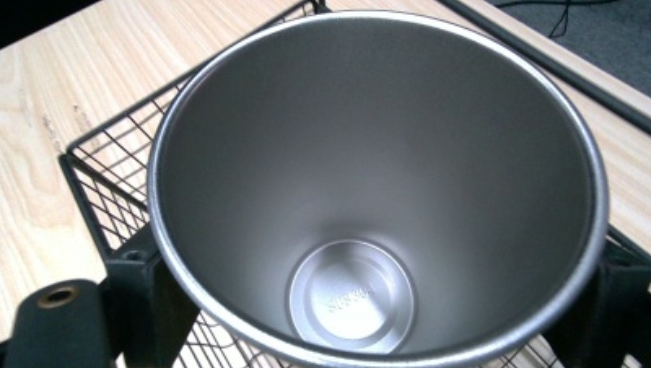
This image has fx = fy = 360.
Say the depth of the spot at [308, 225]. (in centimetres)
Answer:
Approx. 13.0 centimetres.
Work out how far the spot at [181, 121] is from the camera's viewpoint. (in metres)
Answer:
Approx. 0.075 metres.
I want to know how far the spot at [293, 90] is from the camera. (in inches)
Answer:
Approx. 3.7 inches.
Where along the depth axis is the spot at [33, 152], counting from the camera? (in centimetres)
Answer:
Approx. 25.8 centimetres.
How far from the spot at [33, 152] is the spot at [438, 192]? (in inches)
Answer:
Approx. 11.6 inches.
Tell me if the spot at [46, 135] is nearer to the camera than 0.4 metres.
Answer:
Yes.
